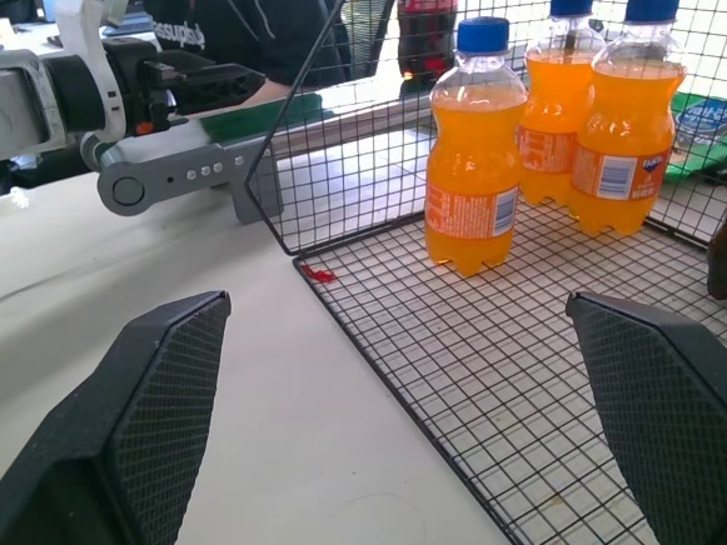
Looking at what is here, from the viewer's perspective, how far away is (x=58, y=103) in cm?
30.6

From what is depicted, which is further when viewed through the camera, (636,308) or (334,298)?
(334,298)

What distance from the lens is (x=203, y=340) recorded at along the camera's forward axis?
0.278ft

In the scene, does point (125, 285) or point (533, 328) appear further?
point (125, 285)

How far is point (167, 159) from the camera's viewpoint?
1.212 feet

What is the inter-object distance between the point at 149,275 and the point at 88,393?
345 millimetres

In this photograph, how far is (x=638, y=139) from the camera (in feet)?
1.097

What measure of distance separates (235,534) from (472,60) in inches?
10.82

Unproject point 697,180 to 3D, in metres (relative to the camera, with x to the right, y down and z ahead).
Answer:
(0.299, -0.082, 0.442)

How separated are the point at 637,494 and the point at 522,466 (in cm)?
16.0

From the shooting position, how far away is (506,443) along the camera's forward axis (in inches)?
9.32

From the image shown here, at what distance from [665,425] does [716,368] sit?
1.1 cm

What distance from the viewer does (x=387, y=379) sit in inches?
10.73

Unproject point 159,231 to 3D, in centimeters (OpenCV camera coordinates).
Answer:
(-18.4, -3.7, 44.0)

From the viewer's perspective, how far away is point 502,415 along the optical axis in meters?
0.250

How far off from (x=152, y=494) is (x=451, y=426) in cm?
20.2

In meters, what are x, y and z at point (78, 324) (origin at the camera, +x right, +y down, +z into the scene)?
(-0.199, 0.036, 0.335)

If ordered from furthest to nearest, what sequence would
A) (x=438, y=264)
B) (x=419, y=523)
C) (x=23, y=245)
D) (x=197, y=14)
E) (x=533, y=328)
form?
(x=197, y=14), (x=23, y=245), (x=438, y=264), (x=533, y=328), (x=419, y=523)

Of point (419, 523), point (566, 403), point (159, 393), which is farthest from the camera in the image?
point (566, 403)

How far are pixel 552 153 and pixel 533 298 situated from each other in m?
0.133

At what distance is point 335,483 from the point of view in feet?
0.738

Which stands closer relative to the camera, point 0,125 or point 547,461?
point 547,461

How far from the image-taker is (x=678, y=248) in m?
0.357
